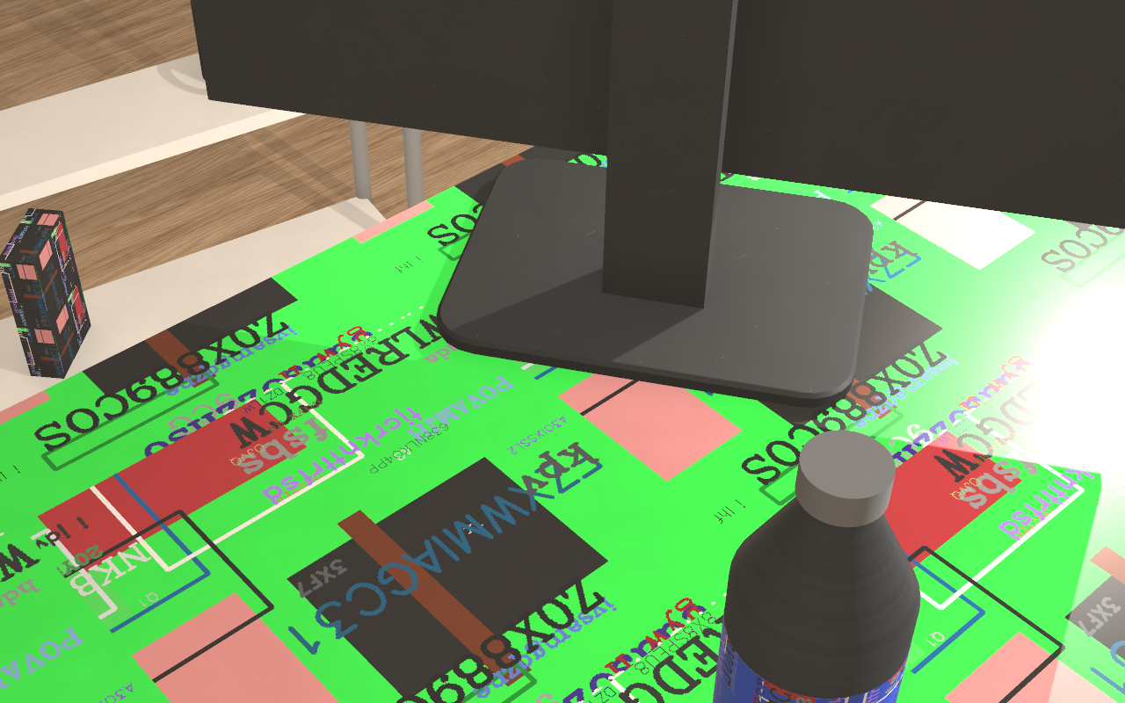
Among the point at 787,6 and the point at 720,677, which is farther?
the point at 787,6

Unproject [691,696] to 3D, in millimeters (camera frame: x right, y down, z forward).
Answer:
(54, 145, 666)

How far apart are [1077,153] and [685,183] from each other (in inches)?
7.39

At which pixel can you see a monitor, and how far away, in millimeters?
[671, 140], 773 millimeters

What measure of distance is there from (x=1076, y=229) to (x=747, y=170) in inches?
8.93

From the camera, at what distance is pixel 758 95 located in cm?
77.7

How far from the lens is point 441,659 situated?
0.679 m

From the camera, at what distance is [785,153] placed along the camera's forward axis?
795 mm

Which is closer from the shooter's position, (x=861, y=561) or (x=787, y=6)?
(x=861, y=561)

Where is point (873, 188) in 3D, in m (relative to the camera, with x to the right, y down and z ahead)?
(0.156, -0.082, 0.797)

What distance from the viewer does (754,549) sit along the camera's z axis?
529mm

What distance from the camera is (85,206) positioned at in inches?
81.02

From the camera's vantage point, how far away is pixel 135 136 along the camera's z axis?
167.4 cm

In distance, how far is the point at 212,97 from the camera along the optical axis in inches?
33.59

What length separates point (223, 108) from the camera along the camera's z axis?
1.716m

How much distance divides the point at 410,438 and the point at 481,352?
68 mm

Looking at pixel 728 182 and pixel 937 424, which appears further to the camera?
pixel 728 182

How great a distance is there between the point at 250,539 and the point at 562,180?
0.304 m
